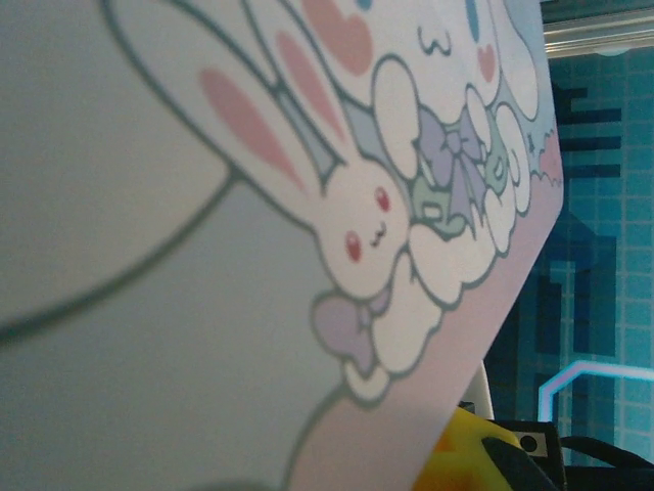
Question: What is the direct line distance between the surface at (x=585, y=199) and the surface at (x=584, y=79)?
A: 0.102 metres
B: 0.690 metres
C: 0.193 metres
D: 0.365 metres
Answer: C

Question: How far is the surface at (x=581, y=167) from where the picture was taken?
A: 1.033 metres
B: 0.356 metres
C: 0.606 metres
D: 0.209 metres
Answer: C

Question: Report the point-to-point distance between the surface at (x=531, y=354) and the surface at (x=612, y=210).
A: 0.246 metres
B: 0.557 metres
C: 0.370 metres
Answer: A

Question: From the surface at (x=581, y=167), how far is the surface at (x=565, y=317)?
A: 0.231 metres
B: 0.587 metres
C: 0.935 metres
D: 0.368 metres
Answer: A

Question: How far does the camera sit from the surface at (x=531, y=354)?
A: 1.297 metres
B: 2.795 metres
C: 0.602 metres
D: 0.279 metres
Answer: C

